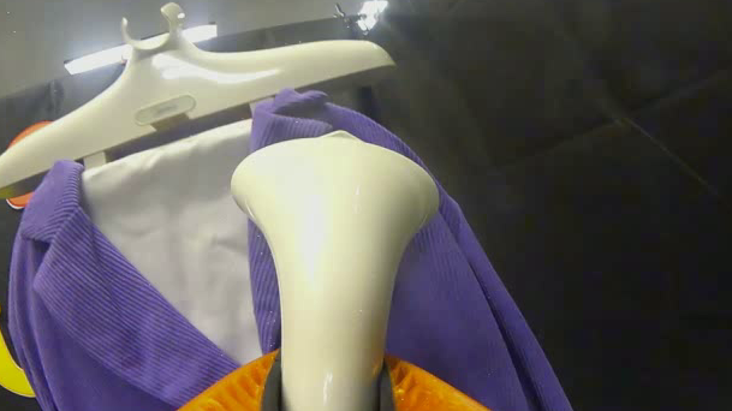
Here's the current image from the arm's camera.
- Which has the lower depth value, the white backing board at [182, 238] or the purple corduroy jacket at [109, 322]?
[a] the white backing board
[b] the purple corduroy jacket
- b
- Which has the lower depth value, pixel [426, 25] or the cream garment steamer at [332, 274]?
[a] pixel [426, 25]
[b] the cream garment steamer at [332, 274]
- b
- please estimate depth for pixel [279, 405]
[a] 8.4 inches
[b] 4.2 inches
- b
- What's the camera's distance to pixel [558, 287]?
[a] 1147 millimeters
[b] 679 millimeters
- b
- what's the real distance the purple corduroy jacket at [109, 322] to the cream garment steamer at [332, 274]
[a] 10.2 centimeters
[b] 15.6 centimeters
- b
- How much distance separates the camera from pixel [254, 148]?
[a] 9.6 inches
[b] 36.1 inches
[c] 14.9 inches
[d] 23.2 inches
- a
